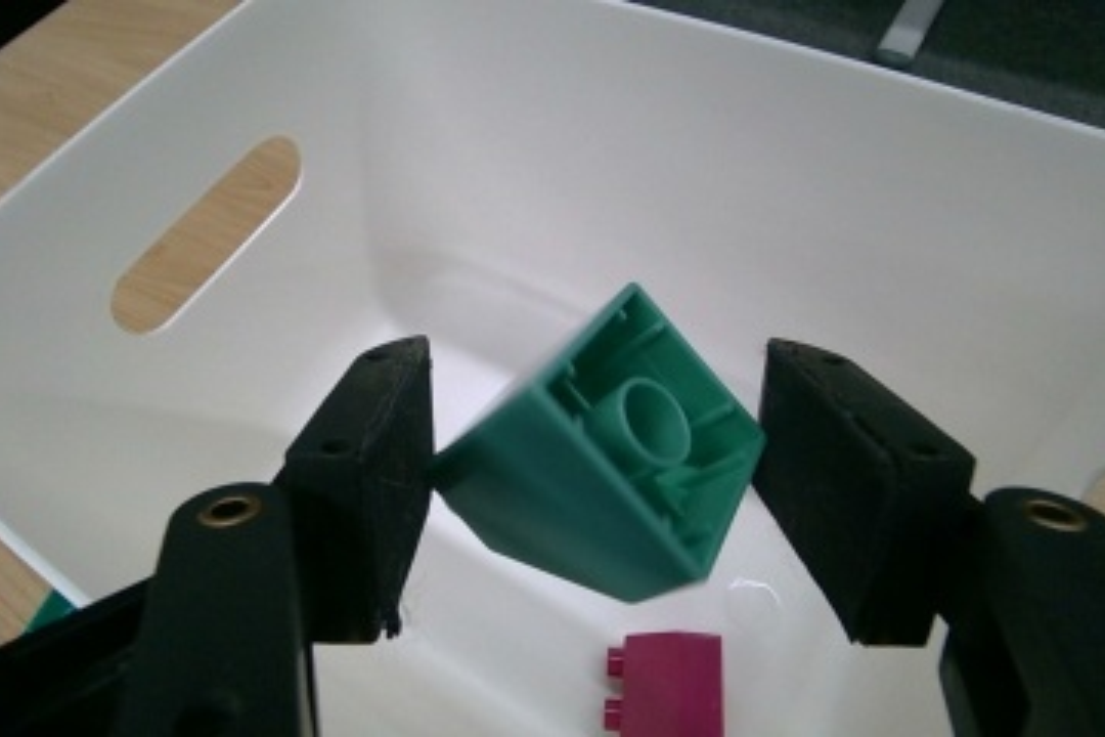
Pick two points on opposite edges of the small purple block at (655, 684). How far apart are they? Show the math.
True size ≈ 3.1 cm
Endpoints: (621, 684), (719, 684)
Size in pixels = 719 − 621 = 98 px
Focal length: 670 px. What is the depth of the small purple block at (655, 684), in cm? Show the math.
Depth = focal length × true size ÷ size in pixels = 670 × 3.1 ÷ 98 = 21.2 cm
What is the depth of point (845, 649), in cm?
22.3
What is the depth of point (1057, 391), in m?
0.18
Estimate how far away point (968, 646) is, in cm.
6.8
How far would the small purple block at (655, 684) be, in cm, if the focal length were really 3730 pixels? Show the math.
Depth = focal length × true size ÷ size in pixels = 3730 × 3.1 ÷ 98 = 118.0 cm
